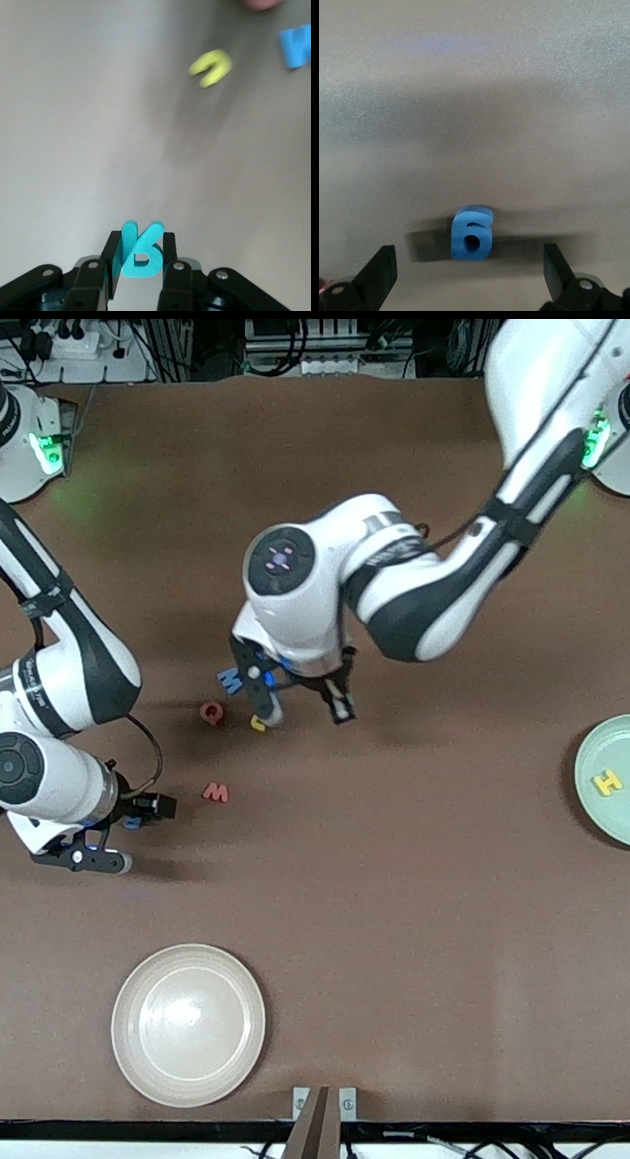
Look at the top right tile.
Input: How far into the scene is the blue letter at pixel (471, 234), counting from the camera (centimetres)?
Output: 14.1 centimetres.
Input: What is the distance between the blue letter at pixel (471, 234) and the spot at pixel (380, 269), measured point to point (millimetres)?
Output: 50 millimetres.
